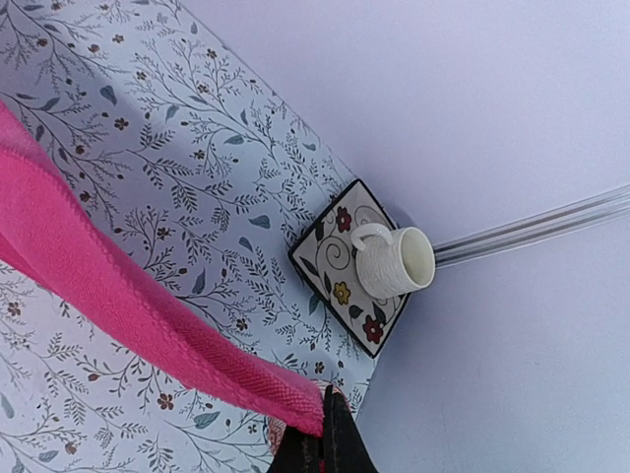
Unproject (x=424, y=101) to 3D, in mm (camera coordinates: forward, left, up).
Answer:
(421, -149, 183)

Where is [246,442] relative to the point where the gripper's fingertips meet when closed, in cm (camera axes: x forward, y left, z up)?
(24.0, 8.3, -19.0)

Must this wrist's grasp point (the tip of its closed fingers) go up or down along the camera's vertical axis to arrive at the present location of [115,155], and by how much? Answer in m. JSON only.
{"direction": "up", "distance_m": 0.141}

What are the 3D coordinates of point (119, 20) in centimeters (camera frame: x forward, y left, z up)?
(35.3, 28.0, 30.4)

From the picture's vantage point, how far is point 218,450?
0.309m

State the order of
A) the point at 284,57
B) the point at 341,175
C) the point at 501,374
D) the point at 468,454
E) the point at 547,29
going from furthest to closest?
the point at 341,175 > the point at 284,57 > the point at 501,374 > the point at 468,454 > the point at 547,29

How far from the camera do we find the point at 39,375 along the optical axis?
22.0 centimetres

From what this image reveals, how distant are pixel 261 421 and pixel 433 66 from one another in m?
0.489

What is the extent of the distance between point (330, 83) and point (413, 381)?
466mm

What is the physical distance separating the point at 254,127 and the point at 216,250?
0.193 m

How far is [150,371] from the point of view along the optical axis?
0.294m

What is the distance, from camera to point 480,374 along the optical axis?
39.9 cm

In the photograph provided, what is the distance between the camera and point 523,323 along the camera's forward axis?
40.4 cm

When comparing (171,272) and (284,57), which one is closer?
(171,272)

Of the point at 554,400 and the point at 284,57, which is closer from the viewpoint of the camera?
the point at 554,400

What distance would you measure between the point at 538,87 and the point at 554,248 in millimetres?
254

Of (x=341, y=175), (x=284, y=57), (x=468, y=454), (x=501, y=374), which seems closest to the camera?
(x=468, y=454)

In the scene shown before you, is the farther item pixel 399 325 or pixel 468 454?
pixel 399 325

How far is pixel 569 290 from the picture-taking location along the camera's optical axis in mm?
375

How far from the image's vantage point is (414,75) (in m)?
0.401

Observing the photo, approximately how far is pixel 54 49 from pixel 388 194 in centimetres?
56.3

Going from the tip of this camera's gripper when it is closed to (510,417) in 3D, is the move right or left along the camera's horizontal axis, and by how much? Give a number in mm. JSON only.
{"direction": "right", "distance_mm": 237}

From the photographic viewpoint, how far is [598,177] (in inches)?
14.59

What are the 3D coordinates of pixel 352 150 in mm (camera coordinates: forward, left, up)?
(536, -60, 137)

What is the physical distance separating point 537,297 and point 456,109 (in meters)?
0.293

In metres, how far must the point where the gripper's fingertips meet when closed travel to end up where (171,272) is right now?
0.292

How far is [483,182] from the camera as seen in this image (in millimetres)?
477
